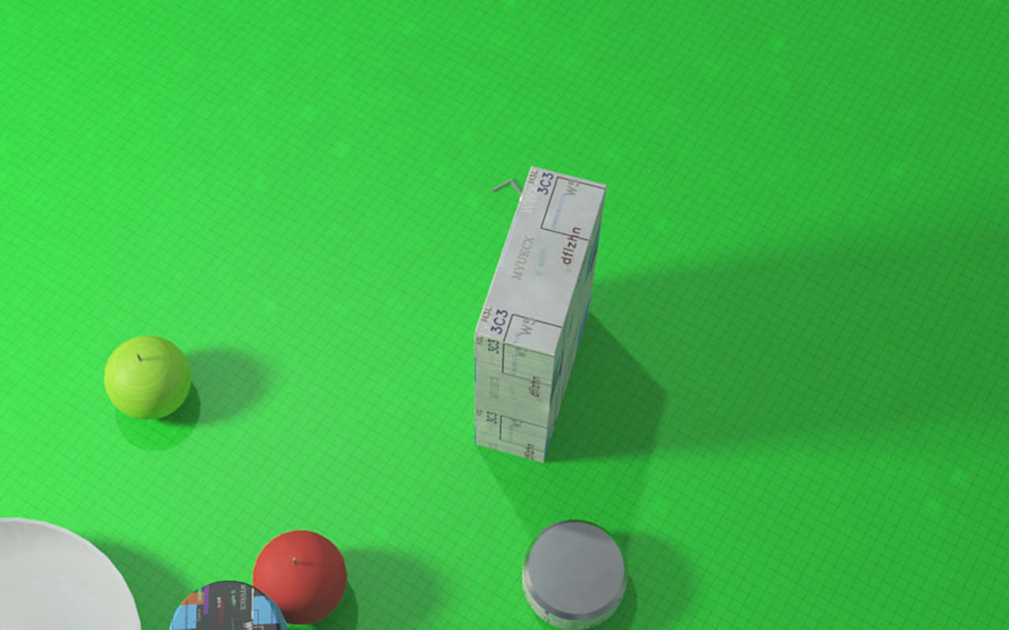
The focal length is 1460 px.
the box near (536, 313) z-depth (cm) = 109
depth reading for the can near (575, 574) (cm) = 117
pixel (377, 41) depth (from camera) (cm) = 147
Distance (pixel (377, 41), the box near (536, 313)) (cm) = 49
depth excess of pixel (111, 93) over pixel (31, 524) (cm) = 26
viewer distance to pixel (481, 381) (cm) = 115
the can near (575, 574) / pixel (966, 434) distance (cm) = 38
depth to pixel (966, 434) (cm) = 128
